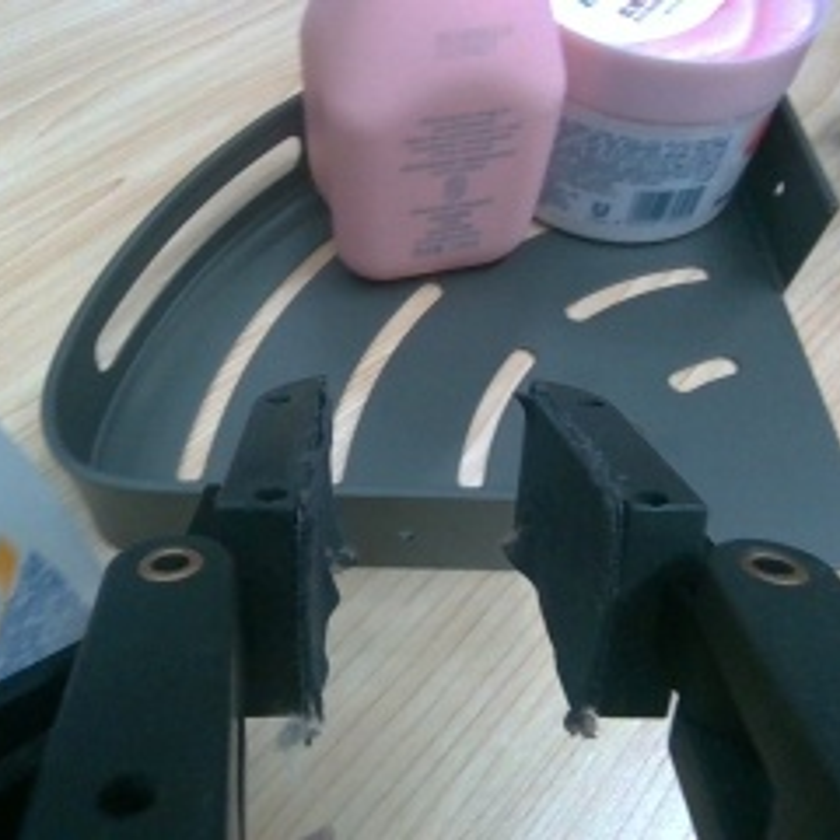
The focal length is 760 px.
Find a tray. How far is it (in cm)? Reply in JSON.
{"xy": [225, 309], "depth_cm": 25.5}
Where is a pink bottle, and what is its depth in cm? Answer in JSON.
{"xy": [435, 71], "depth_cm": 19.6}
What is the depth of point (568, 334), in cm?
25.0
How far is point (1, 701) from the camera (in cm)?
6.4
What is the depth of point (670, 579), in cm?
7.7
